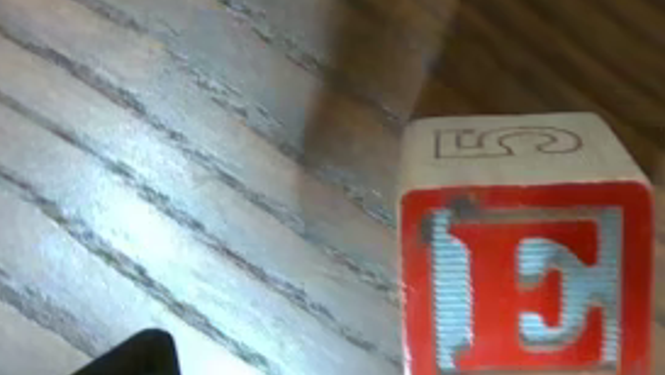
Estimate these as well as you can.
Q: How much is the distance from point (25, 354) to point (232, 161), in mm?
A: 49 millimetres.
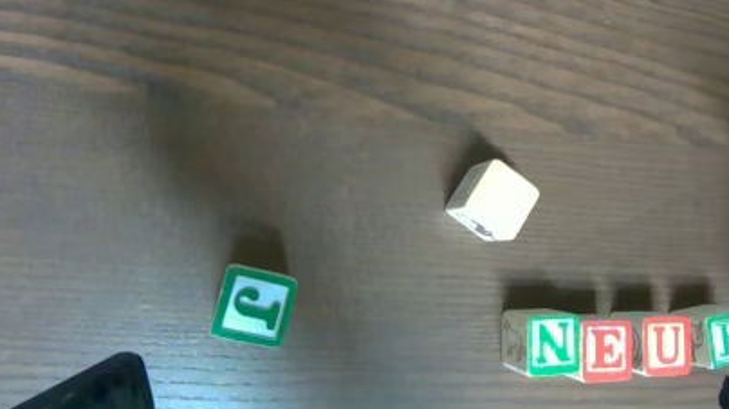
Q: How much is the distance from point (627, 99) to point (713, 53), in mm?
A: 78 millimetres.
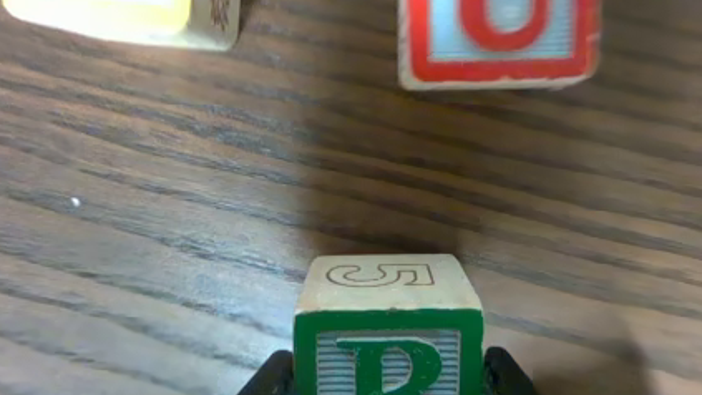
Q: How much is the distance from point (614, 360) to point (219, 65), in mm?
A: 112 millimetres.
